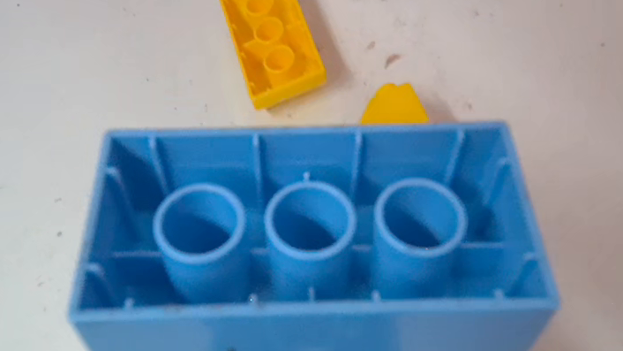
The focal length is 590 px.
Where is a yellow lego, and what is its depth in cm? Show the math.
Pixel: (283, 67)
Opposite edges: (235, 49), (305, 21)
Size in the image = sqrt((305 - 235)^2 + (49 - 21)^2) = 75 px
Physical size: about 3.2 cm
Distance = focal length * physical size / size in the image = 590 * 3.2 / 75 = 25.2 cm
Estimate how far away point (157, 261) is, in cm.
8.8
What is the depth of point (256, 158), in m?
0.092
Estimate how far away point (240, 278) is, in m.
0.088
